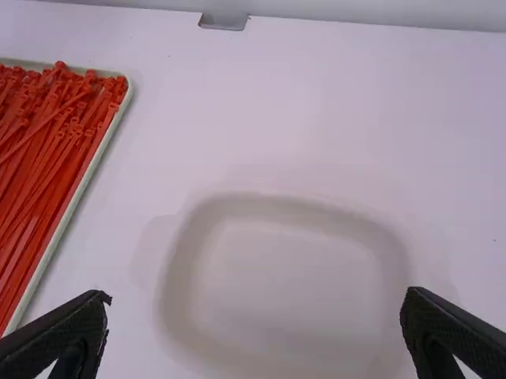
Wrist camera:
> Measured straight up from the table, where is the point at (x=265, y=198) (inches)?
1.2 inches
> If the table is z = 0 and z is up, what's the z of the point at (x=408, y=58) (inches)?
0.0 inches
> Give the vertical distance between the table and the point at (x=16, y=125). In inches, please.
0.9 inches
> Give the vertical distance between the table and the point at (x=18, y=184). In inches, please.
0.6 inches
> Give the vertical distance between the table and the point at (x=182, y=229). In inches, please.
1.0 inches
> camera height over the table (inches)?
10.7 inches
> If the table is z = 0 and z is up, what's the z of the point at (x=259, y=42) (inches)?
0.0 inches
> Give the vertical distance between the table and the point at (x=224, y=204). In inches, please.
0.7 inches
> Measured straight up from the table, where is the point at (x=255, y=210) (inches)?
0.6 inches
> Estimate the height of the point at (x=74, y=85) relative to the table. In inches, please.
0.7 inches
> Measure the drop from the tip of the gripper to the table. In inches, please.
6.7 inches
